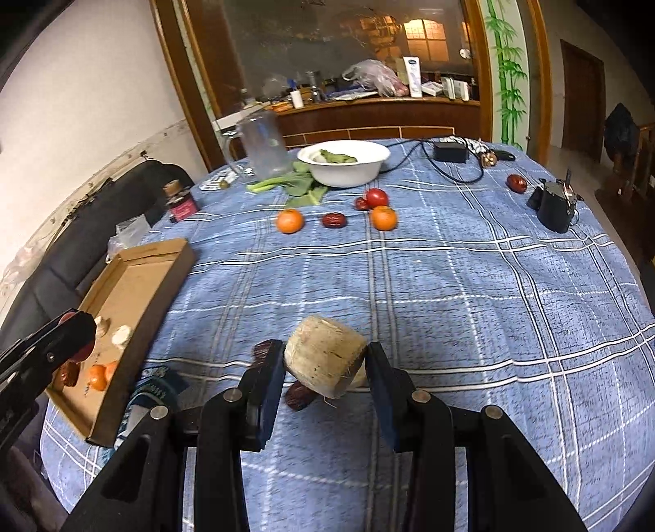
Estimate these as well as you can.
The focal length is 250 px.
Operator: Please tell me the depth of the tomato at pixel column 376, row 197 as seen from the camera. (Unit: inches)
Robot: Approximately 12.5 inches.
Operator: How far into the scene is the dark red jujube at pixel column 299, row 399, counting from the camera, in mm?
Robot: Approximately 167 millimeters.
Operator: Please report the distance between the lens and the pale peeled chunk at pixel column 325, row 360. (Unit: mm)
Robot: Approximately 99 millimeters.
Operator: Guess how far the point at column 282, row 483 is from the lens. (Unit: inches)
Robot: Approximately 5.1 inches.
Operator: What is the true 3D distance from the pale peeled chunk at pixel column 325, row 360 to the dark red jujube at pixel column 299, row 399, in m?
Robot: Approximately 0.088 meters.
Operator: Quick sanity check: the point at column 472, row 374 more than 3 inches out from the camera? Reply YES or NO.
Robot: YES.
